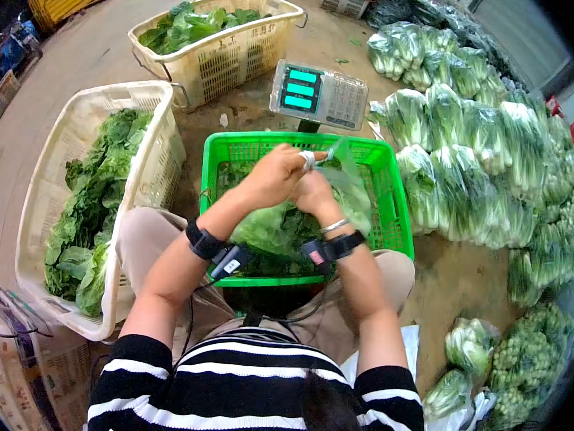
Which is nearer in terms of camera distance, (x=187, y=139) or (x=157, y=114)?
(x=157, y=114)

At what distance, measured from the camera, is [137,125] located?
1.691 ft

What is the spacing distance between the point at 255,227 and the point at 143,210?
238 mm

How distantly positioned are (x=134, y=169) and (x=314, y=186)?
38.0cm

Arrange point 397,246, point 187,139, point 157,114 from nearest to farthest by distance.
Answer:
point 157,114 < point 397,246 < point 187,139

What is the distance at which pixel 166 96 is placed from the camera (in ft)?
1.451

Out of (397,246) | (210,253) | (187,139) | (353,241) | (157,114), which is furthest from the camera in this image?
(187,139)

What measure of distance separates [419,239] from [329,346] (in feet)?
2.558

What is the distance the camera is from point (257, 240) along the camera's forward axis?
48.3cm

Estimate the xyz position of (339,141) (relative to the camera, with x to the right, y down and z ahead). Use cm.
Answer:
(11.8, -16.1, 45.7)

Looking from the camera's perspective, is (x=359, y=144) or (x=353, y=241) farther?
(x=359, y=144)

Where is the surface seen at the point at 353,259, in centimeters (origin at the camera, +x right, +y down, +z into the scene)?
(10.7, 7.0, 33.6)

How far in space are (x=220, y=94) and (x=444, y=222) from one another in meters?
1.074

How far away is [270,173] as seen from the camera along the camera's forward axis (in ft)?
0.935

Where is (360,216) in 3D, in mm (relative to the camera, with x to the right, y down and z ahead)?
(177, 3, 512)

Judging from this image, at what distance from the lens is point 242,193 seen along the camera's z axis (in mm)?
284

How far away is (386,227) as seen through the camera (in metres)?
0.695

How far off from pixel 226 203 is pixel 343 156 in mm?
308

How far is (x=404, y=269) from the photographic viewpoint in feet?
1.235

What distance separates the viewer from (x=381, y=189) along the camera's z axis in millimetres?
728

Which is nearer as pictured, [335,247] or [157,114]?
[335,247]

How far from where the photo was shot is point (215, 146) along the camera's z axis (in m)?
0.579

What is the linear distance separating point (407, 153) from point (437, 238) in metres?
0.478
